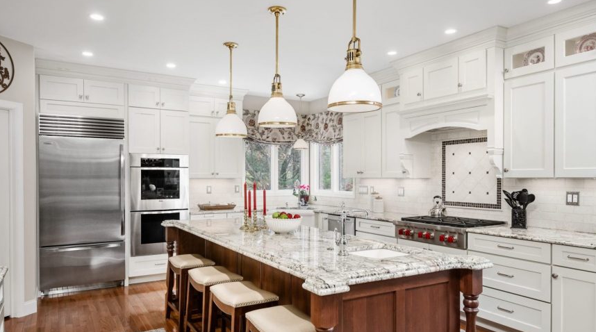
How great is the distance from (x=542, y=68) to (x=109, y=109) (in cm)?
460

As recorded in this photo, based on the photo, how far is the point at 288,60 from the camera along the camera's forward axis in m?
4.68

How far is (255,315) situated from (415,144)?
3.13 m

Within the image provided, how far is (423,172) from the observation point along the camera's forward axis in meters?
4.80

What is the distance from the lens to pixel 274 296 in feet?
8.67

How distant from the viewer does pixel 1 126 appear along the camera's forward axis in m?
4.09

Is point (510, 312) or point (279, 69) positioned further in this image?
point (279, 69)

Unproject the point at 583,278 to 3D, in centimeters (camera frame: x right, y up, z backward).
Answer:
(201, -80, -290)

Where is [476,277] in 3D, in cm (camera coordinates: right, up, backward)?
(96, -60, -223)

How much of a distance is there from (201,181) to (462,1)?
4.23m

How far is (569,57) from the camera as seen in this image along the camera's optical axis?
3.30m

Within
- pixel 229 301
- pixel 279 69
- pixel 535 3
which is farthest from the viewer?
pixel 279 69

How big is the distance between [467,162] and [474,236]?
3.38 feet

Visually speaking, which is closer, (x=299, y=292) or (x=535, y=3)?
(x=299, y=292)

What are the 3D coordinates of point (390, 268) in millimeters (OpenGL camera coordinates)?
(442, -492, -1992)

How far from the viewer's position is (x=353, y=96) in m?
2.28

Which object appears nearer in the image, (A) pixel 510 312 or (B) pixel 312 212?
(A) pixel 510 312

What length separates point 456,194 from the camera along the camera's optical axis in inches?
178

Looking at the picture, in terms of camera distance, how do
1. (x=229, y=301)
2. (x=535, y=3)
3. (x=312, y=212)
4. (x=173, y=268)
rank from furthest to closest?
(x=312, y=212) > (x=173, y=268) > (x=535, y=3) > (x=229, y=301)

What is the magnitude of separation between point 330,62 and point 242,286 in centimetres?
288

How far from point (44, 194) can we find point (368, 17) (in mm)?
3874

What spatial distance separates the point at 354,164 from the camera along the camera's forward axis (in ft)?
18.1

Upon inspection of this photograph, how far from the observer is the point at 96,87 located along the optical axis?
504cm
